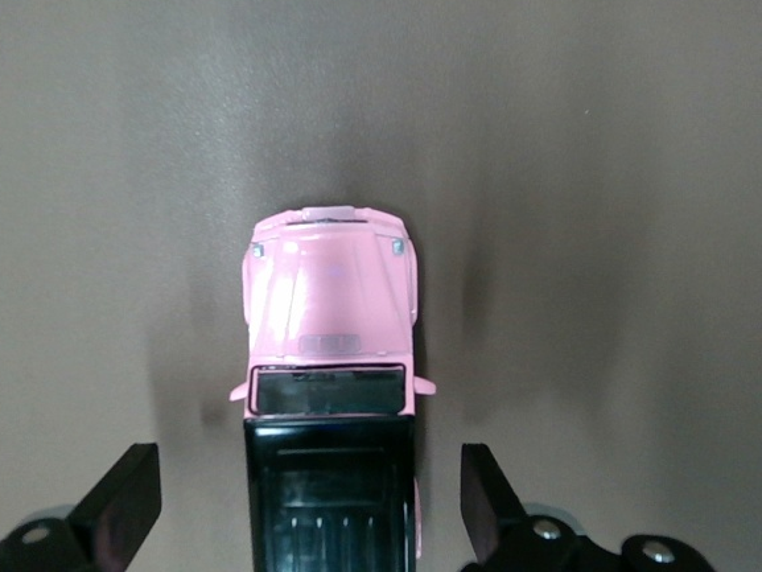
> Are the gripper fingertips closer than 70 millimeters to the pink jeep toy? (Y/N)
Y
